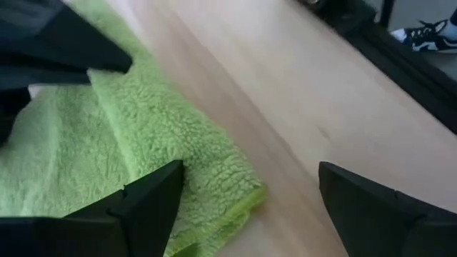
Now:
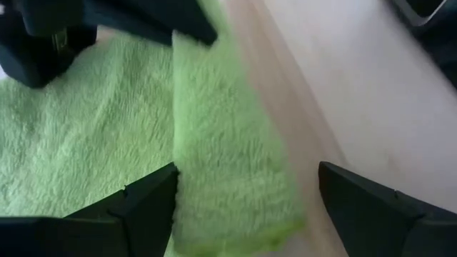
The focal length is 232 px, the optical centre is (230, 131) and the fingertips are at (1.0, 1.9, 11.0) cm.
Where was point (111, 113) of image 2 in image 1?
[63, 164]
